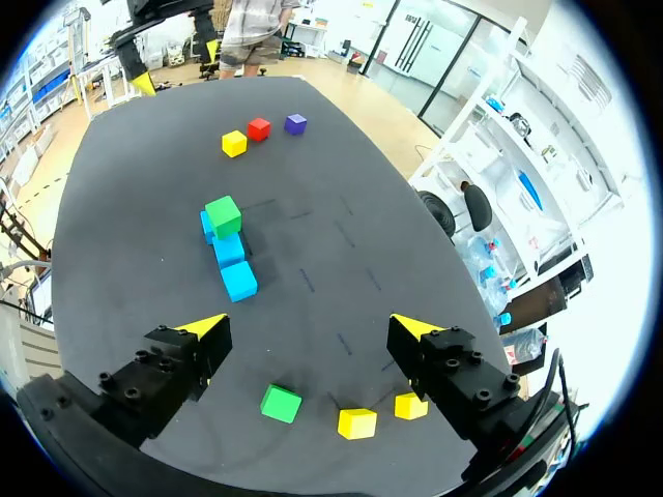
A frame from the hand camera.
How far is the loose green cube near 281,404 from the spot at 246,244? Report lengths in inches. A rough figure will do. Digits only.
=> 7
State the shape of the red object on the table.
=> The red object is a cube.
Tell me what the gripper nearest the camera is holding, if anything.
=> The gripper is not holding anything; its jaws are open and empty.
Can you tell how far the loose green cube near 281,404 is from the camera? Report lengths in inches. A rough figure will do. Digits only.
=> 6
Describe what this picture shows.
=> An open black gripper with yellow-tipped jaws is over a dark table with green, blue, yellow, red and purple cubes, in a room with white shelves and a person standing in the background.
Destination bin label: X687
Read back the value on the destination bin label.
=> The destination bin label is X687.
